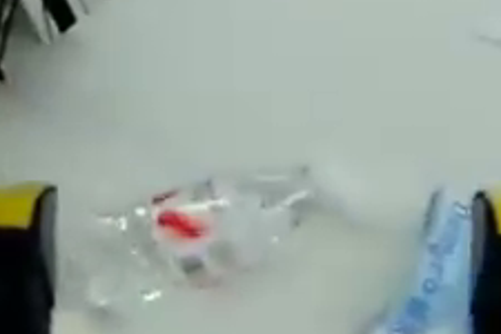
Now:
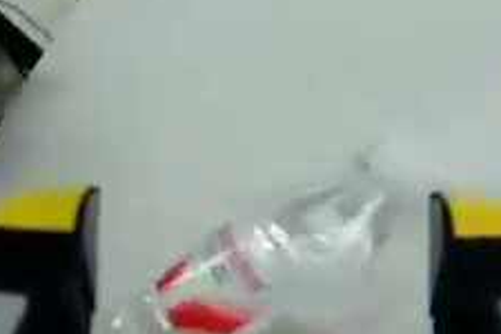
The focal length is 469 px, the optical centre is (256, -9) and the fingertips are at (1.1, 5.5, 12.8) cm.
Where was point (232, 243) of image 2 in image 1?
[212, 190]
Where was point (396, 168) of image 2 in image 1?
[322, 177]
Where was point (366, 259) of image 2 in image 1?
[285, 229]
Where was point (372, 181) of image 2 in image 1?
[304, 183]
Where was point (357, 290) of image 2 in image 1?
[273, 246]
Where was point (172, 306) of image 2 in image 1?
[162, 214]
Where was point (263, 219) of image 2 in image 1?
[227, 184]
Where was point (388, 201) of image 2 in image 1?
[309, 198]
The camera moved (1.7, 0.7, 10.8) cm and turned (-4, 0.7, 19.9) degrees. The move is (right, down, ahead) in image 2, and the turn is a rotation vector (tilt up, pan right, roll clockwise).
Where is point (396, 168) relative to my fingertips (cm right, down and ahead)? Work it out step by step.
In image 1: (322, 177)
Lens distortion: large, but it mostly cancels out here
Without the rotation = (322, 177) rotated by (4, -0.7, -19.9) degrees = (367, 109)
Disparity in y = 109 − 168 = -59 px
Pixels from centre = 109 − (-9) = 118 px
Depth = (focal length × move down − pixels from centre × move ahead) ÷ disparity = (469 × 0.7 − 118 × 10.8) ÷ (-59) = (328.3 − 1274.4) ÷ (-59) = -946.1 ÷ (-59) = 16.0 cm
Right of the camera ≈ 5.2 cm
Down from the camera ≈ 6.6 cm
From the fingertips = (right, down, depth) − fingertips = (5.2, 6.6, 16.0) − (1.1, 5.5, 12.8) = (4.1, 1.1, 3.2) cm
Would closing now pinch that exact spot? no
